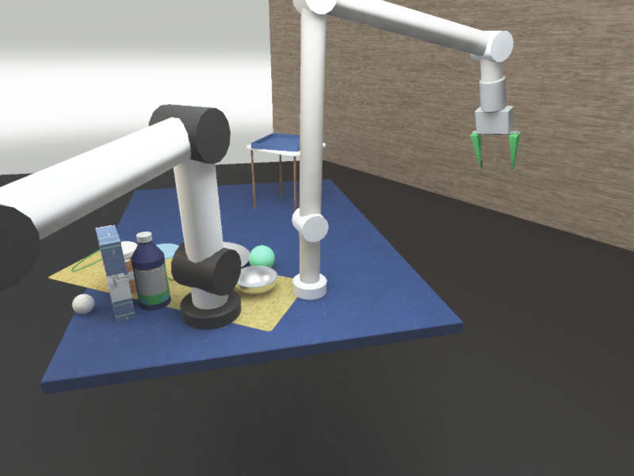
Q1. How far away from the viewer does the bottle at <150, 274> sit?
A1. 91.0 cm

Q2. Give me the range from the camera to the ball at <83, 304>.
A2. 91.0 cm

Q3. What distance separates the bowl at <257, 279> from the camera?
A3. 105.8 cm

